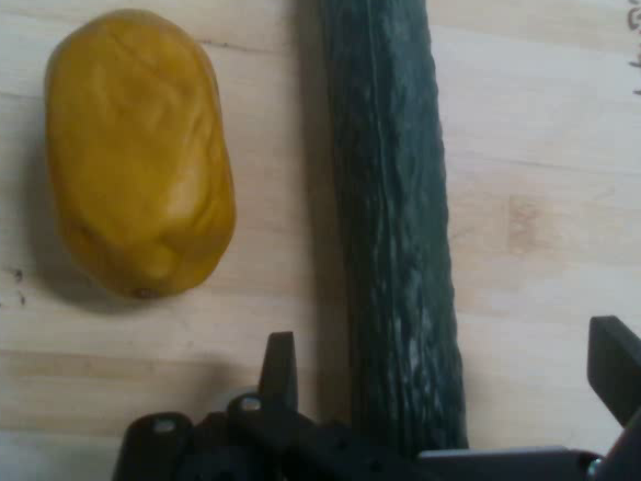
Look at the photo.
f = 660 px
1. Tell me: the cucumber near (388,193) or the potato near (137,155), which is nearer the camera?
the potato
2. what is distance of the spot at (328,379) to the camera
225 mm
3. Does the spot at (46,208) lie farther from the camera than the spot at (101,263)?
yep
4. What's the camera depth reading for the spot at (435,242)?
206 mm
5. More than 500 mm between the camera and the spot at (487,386)?
nope
6. depth from camera for the spot at (278,381)
142 mm
7. Now find how far the potato near (137,155) is from the spot at (46,208).
62 mm
8. how far apart the spot at (124,27) and the spot at (278,381)
112 mm
